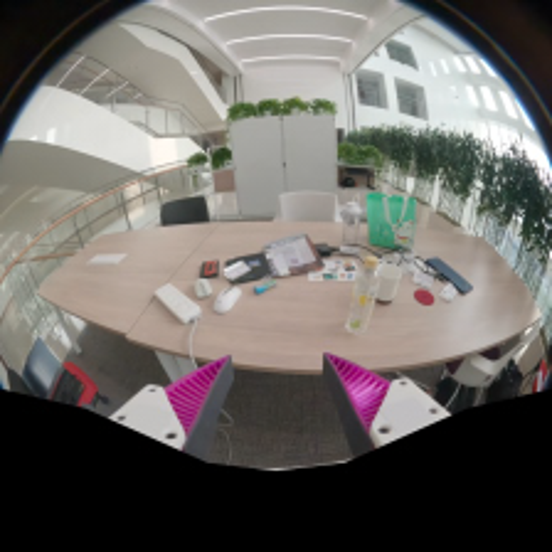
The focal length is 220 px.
Query: how far away is the spot at pixel (235, 121) from the camera in this shot
Use centimeters. Reply in plain English.
Result: The camera depth at the spot at pixel (235, 121) is 258.5 cm.
Query: Along the viewing direction, how far away is the spot at pixel (176, 161) in centimeters? Reply in plain English.
Result: From the viewpoint of this photo, the spot at pixel (176, 161) is 422.9 cm away.
Query: Locate a chair with one point.
Result: (186, 210)
Query: I need the depth offset of the long oval wooden table at (149, 267) relative to the spot at pixel (356, 361), please. Use centimeters. Reply in plain English.
Result: In this image, the long oval wooden table at (149, 267) is behind the spot at pixel (356, 361) by roughly 47.4 cm.
